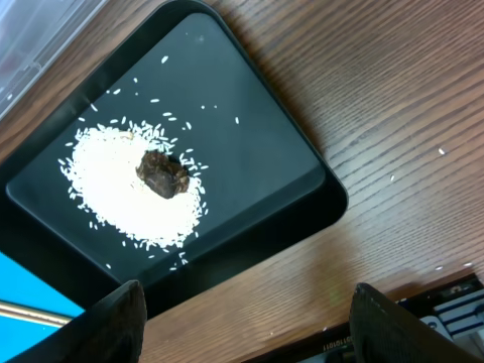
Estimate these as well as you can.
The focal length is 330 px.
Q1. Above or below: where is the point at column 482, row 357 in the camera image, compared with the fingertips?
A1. Below.

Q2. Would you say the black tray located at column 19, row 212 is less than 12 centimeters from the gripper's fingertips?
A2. No.

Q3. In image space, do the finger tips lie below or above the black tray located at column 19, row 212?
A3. Below.

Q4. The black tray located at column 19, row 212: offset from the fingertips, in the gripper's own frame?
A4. Left 21.3 centimeters, down 8.2 centimeters, forward 19.0 centimeters.

